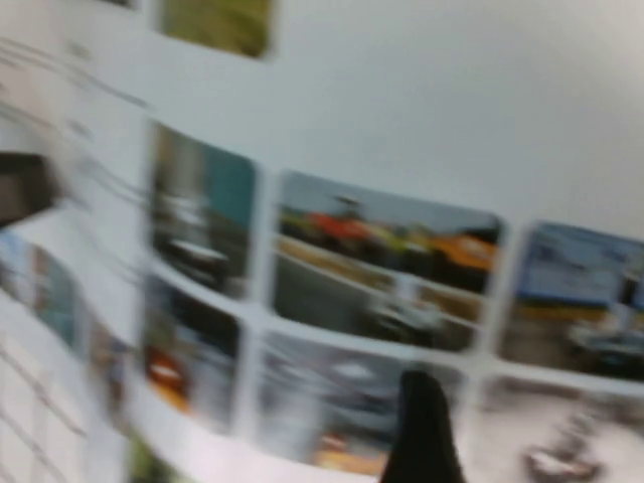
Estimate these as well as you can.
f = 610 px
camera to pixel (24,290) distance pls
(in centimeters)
30.2 centimeters.
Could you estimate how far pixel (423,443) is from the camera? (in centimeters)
8.9 centimeters.
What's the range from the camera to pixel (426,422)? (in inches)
3.7 inches.
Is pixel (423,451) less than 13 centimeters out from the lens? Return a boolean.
True
